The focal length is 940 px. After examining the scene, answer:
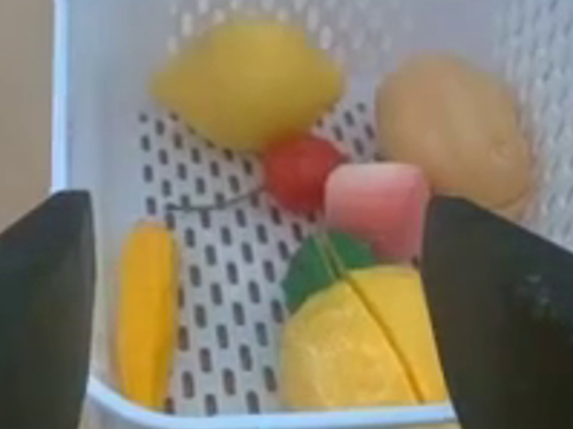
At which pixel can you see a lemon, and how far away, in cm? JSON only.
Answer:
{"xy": [249, 76], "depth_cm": 29.5}

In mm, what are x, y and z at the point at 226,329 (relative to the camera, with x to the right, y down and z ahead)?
(-18, 32, 270)

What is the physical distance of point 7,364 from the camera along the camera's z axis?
0.236ft

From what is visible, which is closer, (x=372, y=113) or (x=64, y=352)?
(x=64, y=352)

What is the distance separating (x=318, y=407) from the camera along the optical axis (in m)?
0.228

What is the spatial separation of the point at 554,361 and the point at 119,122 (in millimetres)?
259

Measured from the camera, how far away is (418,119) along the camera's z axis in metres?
0.298

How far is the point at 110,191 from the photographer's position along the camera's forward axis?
0.985ft

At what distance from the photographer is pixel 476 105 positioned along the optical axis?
297mm

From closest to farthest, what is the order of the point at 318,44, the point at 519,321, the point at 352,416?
the point at 519,321, the point at 352,416, the point at 318,44

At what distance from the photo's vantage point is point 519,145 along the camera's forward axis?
0.966 feet

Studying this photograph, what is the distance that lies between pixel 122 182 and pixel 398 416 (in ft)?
0.526

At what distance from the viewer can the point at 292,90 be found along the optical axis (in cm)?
29.8

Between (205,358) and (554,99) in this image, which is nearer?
(205,358)

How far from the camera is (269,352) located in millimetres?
266

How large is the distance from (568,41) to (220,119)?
0.107 metres

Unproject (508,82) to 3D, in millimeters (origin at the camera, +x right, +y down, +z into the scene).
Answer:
(70, -43, 309)

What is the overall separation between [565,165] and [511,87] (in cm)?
3.6
